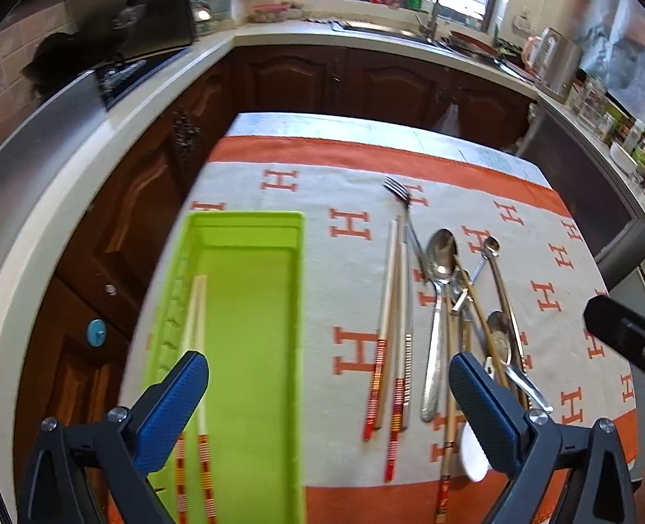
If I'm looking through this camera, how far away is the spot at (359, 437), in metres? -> about 0.200 m
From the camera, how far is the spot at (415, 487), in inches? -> about 6.8 in
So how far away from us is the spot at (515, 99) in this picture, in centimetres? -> about 76.0 cm
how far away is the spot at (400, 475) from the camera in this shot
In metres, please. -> about 0.180 m
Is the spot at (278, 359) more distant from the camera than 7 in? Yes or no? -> yes
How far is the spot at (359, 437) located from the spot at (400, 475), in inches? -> about 2.0 in
